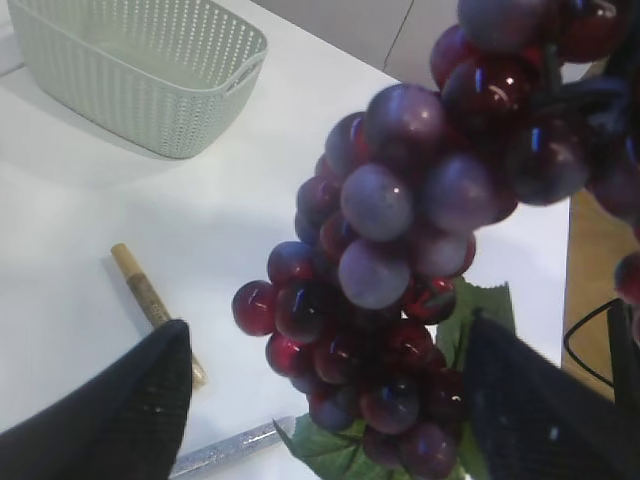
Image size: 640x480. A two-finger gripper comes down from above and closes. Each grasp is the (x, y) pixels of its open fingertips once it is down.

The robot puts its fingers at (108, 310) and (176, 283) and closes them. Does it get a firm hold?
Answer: Yes

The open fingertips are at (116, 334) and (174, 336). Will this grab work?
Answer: No

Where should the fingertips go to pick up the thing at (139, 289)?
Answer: [[114, 294], [159, 277]]

